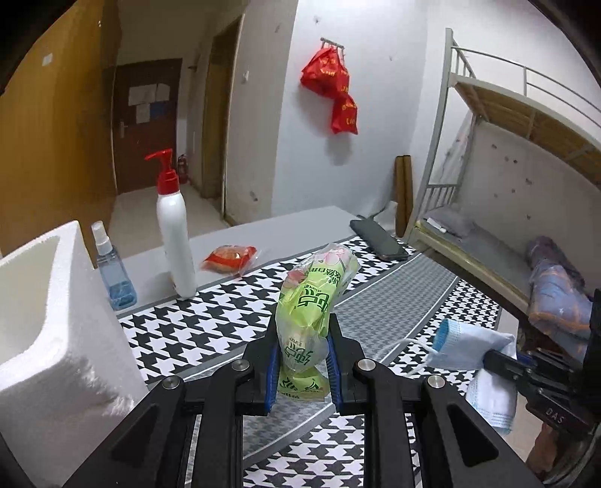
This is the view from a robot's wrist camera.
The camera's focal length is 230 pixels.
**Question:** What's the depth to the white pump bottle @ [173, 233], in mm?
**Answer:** 242 millimeters

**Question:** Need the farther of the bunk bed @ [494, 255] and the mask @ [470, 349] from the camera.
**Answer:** the bunk bed

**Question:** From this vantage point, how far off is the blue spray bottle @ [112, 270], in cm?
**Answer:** 23.1 centimeters

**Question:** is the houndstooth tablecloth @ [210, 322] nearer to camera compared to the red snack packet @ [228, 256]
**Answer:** yes

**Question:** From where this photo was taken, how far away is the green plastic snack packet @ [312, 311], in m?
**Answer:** 0.089 meters

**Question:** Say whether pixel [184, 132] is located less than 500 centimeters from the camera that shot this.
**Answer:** yes

